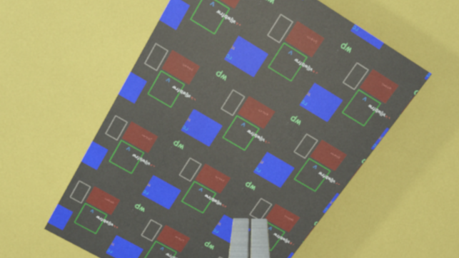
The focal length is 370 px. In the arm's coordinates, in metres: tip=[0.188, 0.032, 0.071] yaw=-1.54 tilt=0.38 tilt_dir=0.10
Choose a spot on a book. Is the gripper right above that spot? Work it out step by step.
Book: at (233, 122)
Where the gripper would land: (257, 121)
Gap right in the picture: about -0.015 m
Gap up in the picture: about -0.001 m
Picture right, in the arm's axes = (cos(yaw), sin(yaw)) = (cos(-1.54), sin(-1.54)) = (0.031, -1.000)
Picture up, in the arm's axes = (-sin(yaw), cos(yaw)) = (1.000, 0.031)
Move = gap right * picture right + gap up * picture up = -0.015 * (0.031, -1.000) + (-0.001) * (1.000, 0.031) = (-0.001, 0.015) m
Goal = tip + move = (0.188, 0.032) + (-0.001, 0.015) = (0.187, 0.047) m
Distance to move = sqrt((-0.001)^2 + 0.015^2) = 0.015 m
Lined up (within 0.02 m)? 0.015 < 0.02, so yes
